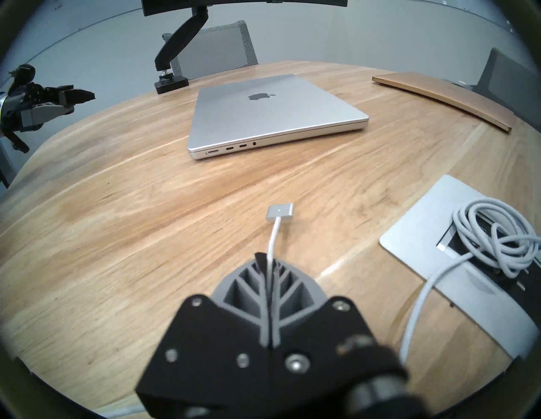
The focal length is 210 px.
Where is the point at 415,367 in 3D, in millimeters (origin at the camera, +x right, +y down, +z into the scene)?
(70, 76, 77)

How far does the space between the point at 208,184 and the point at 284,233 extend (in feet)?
0.309

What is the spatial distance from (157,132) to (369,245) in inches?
13.41

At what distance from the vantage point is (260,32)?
1.747 metres

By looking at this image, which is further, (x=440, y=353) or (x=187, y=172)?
(x=187, y=172)

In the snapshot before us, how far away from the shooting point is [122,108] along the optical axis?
0.515m

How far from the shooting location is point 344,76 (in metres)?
0.480

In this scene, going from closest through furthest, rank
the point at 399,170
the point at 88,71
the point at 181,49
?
the point at 399,170 → the point at 181,49 → the point at 88,71

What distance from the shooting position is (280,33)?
1858mm

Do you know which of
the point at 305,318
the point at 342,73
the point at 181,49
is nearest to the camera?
the point at 305,318

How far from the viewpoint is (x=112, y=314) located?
109mm

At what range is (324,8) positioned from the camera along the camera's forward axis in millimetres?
1918

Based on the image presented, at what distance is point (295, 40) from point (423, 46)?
126.8cm

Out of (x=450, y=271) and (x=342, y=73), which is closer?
(x=450, y=271)

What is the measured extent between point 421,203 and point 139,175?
0.279 m

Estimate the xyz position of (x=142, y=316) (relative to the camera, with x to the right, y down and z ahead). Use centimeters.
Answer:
(-7.3, 6.5, 10.8)

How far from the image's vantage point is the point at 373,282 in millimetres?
111

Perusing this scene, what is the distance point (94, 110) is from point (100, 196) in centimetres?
178.6

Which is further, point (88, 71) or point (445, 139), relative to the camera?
point (88, 71)

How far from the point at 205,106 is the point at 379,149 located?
0.272 m

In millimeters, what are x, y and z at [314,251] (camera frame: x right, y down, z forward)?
(30, 30, 131)

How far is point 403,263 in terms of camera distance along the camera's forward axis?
117 mm

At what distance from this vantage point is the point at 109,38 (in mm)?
1145
